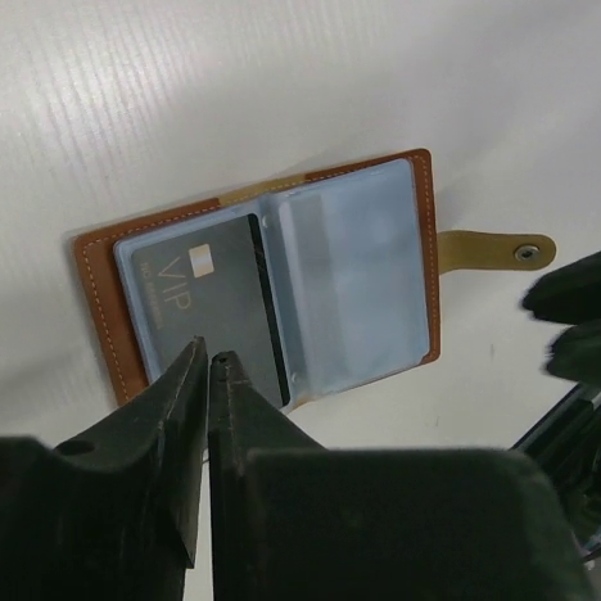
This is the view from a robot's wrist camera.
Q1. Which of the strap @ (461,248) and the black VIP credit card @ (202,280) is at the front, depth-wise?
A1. black VIP credit card

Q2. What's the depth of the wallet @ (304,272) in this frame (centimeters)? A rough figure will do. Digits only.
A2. 21

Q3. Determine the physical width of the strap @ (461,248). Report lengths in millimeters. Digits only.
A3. 17

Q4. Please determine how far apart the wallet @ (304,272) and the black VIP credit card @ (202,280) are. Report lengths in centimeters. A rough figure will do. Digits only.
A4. 5

